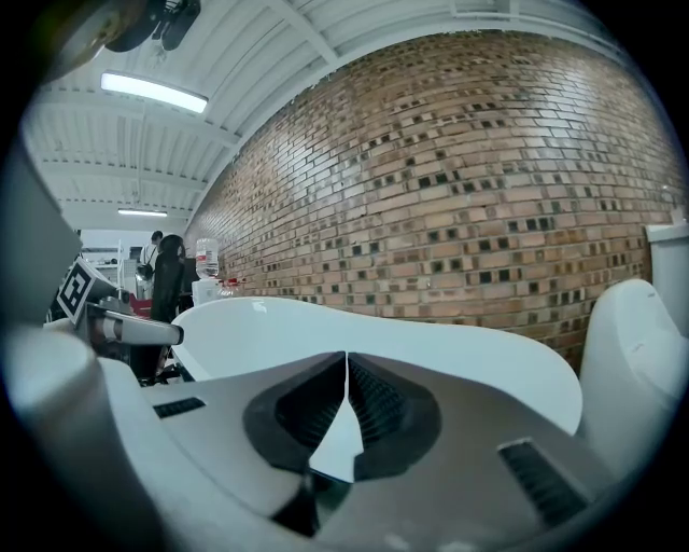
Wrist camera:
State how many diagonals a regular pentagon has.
Five diagonals

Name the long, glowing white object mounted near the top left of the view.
A ceiling light

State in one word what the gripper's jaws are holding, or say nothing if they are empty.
Nothing

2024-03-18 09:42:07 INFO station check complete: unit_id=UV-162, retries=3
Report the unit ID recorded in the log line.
UV-162

Say the depth of the tub @ column 431, row 346. No need to be exact. Don't use digits.
Five hundred forty millimetres

Need depth of point column 391, row 313 from the camera. No need to be exact. Don't use digits.
Six hundred eighty-nine millimetres

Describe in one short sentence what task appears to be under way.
A gripper is being held over or near a smooth white basin, possibly to work on it.

